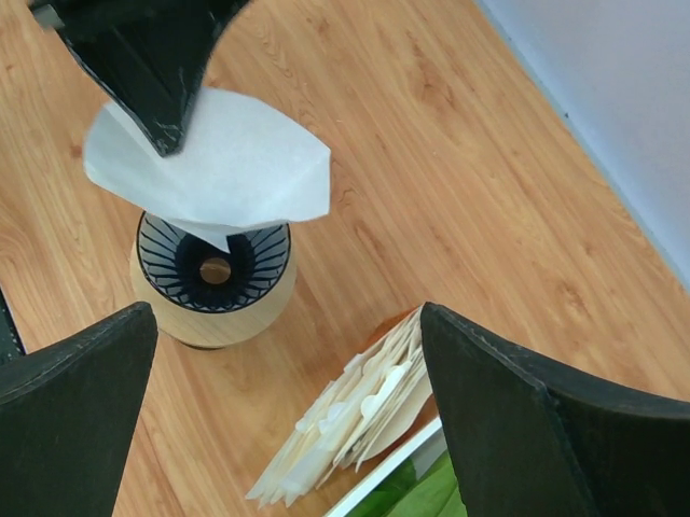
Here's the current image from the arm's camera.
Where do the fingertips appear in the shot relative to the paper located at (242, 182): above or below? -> below
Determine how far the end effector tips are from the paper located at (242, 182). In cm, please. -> 10.3 centimeters
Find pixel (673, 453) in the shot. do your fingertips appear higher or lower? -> higher
